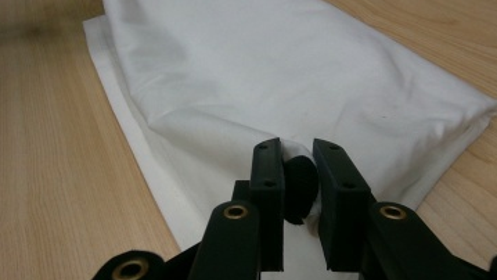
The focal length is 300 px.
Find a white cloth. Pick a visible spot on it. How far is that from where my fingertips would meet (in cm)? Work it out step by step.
Where the fingertips would meet: at (291, 161), depth ≈ 11.2 cm
White cloth: at (237, 64), depth ≈ 21.9 cm
Forward = object depth - fingertip depth = 21.9 - 11.2 = 10.7 cm
Right of the fingertips ≈ -3.1 cm
Down from the fingertips ≈ -6.4 cm
Distance = √(forward² + right² + down²) = √(10.7² + (-3.1)² + (-6.4)²) = 12.8 cm
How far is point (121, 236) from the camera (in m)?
0.166
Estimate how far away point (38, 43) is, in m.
0.327
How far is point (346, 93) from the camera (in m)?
0.188
